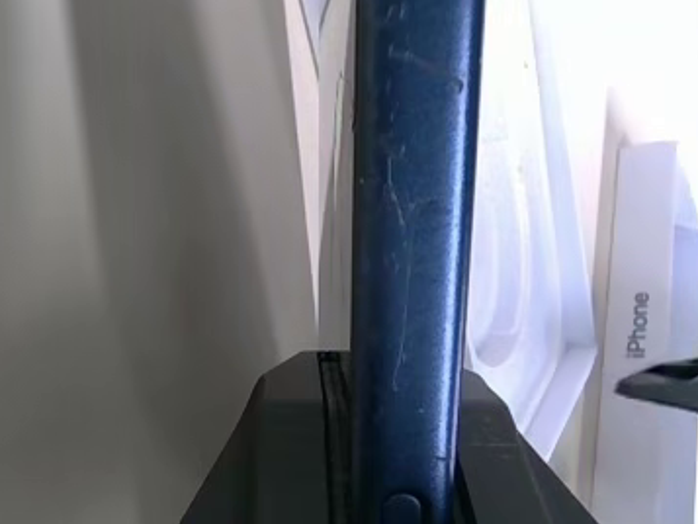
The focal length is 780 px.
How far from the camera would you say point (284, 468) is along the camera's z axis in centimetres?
6.9

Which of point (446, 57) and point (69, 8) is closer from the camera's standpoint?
point (446, 57)

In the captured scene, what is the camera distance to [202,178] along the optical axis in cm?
13.5

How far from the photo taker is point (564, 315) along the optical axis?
1.010 feet

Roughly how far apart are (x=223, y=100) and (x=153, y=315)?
1.70 inches

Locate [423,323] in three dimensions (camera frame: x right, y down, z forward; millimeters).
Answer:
(6, 5, 63)

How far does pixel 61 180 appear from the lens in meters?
0.11

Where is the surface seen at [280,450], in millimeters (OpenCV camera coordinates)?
(-6, 18, 71)

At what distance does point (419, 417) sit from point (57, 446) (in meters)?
0.06

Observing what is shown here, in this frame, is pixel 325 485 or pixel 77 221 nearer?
pixel 325 485

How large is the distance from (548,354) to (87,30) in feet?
0.70

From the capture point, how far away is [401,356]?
0.205 ft

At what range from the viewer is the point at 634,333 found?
0.37m

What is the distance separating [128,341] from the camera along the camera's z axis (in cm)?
11.7

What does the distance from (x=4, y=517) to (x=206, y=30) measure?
0.287 ft

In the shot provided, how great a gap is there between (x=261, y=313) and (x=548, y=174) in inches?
6.97

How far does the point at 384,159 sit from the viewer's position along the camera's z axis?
0.204 feet

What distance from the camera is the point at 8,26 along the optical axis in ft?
0.34

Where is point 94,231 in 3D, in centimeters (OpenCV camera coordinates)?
(-3.8, -0.5, 11.3)

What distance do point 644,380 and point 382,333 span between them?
244 mm

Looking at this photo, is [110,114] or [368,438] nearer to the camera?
[368,438]
